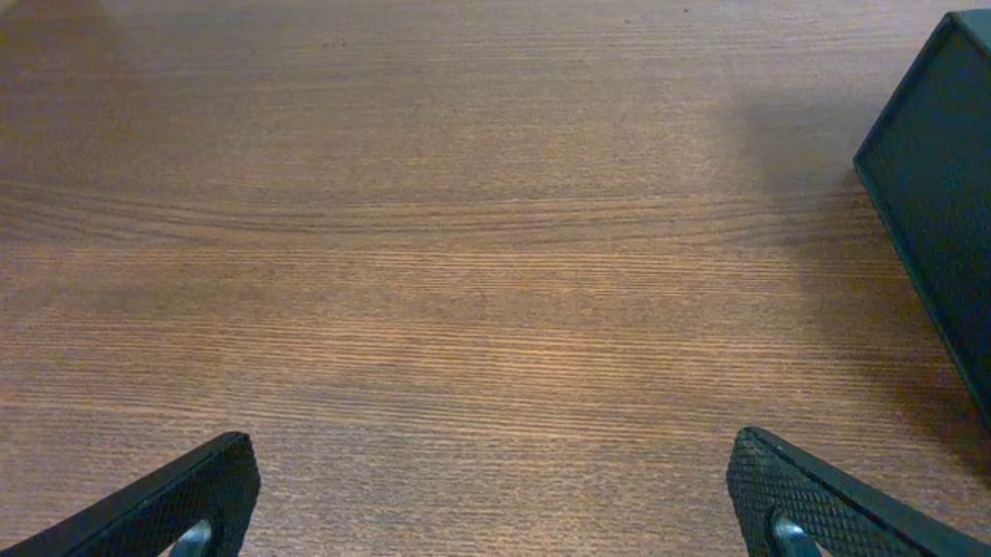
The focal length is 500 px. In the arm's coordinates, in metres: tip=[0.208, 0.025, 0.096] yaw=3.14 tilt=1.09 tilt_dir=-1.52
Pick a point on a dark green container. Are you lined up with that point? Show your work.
Dark green container: pixel (923, 155)
Where the gripper would land if lowered straight down: (519, 547)
Offset right in the image ≈ 0.189 m
Offset up in the image ≈ 0.150 m
Image right, in the arm's axes = (cos(yaw), sin(yaw)) = (cos(3.14), sin(3.14)) = (-1.000, 0.002)
Image up, in the arm's axes = (-sin(yaw), cos(yaw)) = (-0.002, -1.000)
Move = offset right × image right + offset up × image up = 0.189 × (-1.000, 0.002) + 0.150 × (-0.002, -1.000) = (-0.189, -0.150) m
Goal = tip + move = (0.208, 0.025) + (-0.189, -0.150) = (0.019, -0.125) m
Distance to move = √((-0.189)² + (-0.150)²) = 0.241 m
Lined up (within 0.02 m)? 0.241 ≥ 0.02, so no
